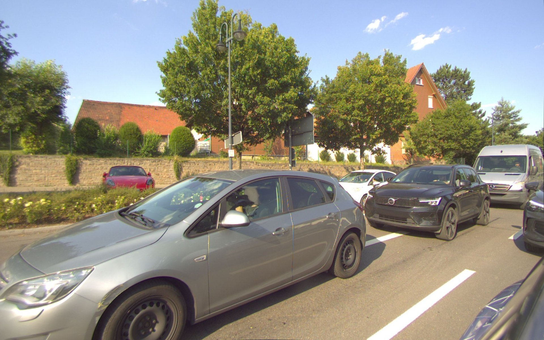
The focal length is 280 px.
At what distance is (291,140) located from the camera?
15.4 m

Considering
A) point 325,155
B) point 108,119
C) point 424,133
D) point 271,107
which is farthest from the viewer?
point 108,119

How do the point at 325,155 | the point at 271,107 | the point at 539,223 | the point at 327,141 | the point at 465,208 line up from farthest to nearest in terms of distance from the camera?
the point at 325,155, the point at 327,141, the point at 271,107, the point at 465,208, the point at 539,223

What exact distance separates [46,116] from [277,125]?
16.4m

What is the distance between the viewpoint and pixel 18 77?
25.2ft

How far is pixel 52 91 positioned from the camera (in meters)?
18.9

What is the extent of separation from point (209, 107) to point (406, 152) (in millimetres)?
30190

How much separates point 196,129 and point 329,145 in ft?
31.3

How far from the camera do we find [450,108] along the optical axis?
23084 mm

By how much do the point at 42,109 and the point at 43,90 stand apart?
10.5ft

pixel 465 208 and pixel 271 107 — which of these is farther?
pixel 271 107

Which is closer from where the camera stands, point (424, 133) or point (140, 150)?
point (140, 150)

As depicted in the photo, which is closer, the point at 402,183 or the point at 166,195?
the point at 166,195

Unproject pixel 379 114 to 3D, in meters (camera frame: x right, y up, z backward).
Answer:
(7.12, 3.20, -17.98)

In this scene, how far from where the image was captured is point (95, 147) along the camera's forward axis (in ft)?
66.9

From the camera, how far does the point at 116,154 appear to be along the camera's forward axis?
20.9m

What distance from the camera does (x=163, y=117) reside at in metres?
40.9

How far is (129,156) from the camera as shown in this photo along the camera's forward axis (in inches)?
840

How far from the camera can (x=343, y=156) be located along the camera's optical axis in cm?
3065

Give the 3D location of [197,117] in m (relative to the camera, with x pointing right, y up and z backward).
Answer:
(-3.41, 2.29, -13.48)

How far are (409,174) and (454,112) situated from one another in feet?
62.0

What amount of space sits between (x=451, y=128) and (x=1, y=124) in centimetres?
3128

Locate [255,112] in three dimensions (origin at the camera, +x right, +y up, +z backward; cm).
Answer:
(-62, 247, -1337)
